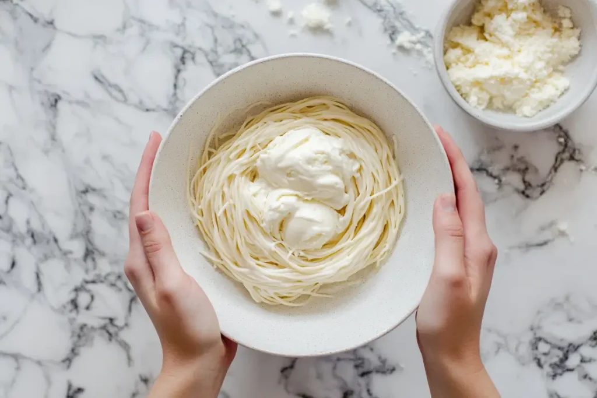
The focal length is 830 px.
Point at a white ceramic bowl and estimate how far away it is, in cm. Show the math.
Location: (354, 302)
Edge pixels: (271, 58), (345, 349)
Span in pixels = √((345 − 271)² + (349 − 58)²) = 300 px
Physical span ≈ 22.0 cm
Depth = focal length × physical span / span in pixels = 830 × 22.0 / 300 = 60.9 cm
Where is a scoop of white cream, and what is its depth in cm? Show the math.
Location: (302, 187)
Edge pixels: (294, 249), (312, 127)
Span in pixels = √((312 − 294)² + (249 − 127)²) = 123 px
Physical span ≈ 9.0 cm
Depth = focal length × physical span / span in pixels = 830 × 9.0 / 123 = 60.7 cm
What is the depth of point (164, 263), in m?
0.587
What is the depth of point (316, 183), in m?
0.602
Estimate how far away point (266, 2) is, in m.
0.678
